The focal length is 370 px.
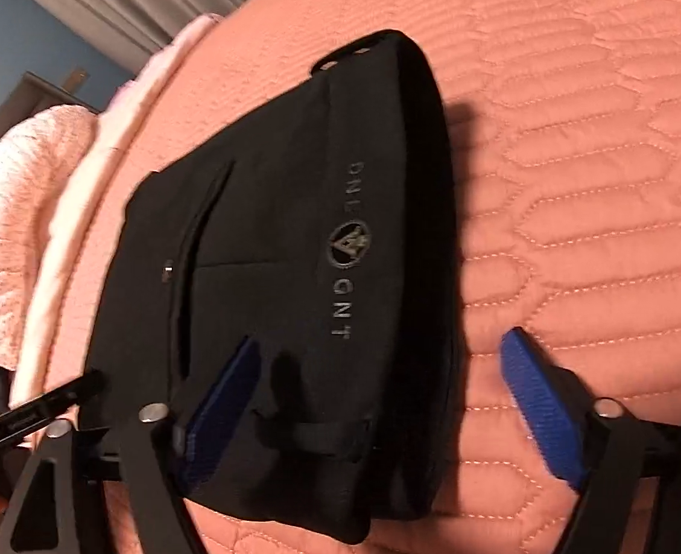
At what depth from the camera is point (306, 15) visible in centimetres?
40.2

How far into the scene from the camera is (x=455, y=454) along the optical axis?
115 millimetres

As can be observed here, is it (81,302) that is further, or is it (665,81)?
(81,302)

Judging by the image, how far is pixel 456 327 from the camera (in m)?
0.131

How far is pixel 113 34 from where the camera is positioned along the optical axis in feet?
4.517

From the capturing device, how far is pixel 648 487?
0.069 m

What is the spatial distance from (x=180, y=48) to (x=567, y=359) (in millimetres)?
1128

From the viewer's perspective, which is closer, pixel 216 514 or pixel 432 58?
pixel 216 514

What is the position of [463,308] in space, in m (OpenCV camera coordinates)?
(0.046, 0.012, 0.134)

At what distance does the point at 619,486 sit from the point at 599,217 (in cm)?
9.9

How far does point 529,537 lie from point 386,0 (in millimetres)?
406

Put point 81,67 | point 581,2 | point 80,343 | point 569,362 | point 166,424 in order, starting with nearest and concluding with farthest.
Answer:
1. point 166,424
2. point 569,362
3. point 581,2
4. point 80,343
5. point 81,67

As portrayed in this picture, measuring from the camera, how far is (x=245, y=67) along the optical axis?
1.438 ft

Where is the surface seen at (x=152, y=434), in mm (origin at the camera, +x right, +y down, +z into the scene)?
(-44, 37, 73)

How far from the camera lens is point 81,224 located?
62.2 centimetres

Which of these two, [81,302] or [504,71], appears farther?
[81,302]

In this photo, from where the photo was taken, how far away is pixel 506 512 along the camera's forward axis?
0.096 metres

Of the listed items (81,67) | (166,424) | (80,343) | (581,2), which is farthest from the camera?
(81,67)

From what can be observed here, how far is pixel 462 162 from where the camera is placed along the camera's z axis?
6.31 inches

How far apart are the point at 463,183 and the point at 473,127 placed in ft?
0.113

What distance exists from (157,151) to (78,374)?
0.356 metres

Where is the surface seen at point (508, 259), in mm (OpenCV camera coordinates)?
(63, -6, 131)

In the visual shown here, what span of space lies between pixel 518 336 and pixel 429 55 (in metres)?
0.195
